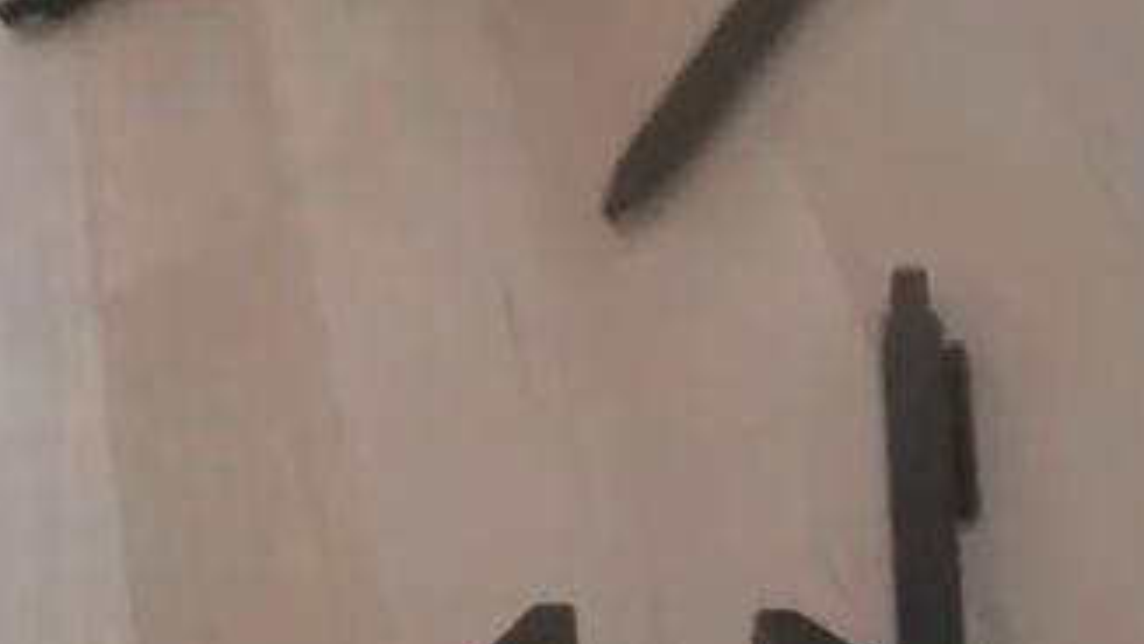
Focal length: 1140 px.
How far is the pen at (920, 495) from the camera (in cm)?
19.0
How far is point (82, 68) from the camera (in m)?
0.264
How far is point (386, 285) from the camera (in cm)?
22.5
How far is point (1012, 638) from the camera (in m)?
0.177
